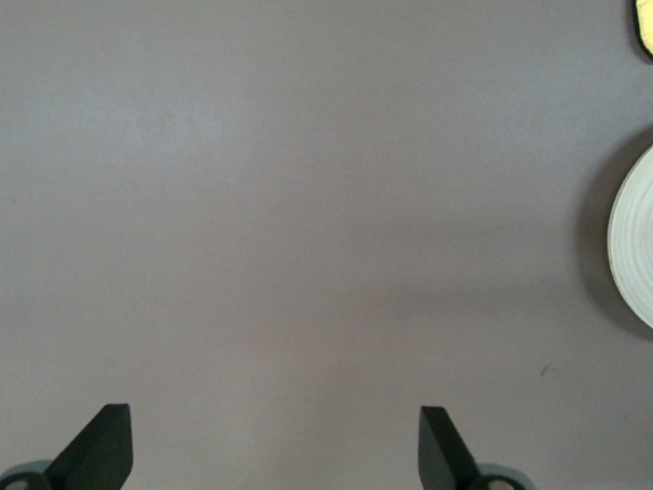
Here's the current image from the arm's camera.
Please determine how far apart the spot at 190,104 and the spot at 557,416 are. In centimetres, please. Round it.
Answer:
roughly 65 centimetres
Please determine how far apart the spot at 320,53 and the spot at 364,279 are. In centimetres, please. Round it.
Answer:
roughly 29 centimetres
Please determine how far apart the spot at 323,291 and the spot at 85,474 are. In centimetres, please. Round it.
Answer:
roughly 54 centimetres
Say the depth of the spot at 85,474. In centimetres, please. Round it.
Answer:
roughly 12 centimetres
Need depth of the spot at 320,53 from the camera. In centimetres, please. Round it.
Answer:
roughly 60 centimetres
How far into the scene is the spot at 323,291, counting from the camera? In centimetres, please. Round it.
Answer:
roughly 66 centimetres
